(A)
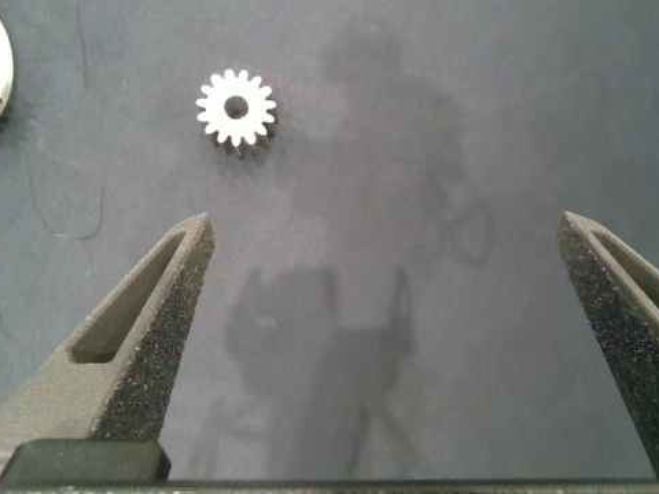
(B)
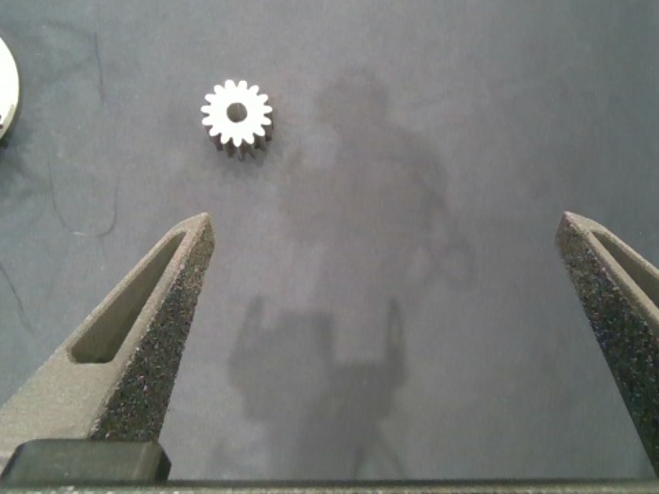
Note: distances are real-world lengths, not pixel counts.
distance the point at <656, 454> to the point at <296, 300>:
28 cm
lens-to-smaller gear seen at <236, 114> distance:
34 cm
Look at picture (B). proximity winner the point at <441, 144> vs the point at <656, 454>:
the point at <656, 454>
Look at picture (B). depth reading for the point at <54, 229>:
33 cm
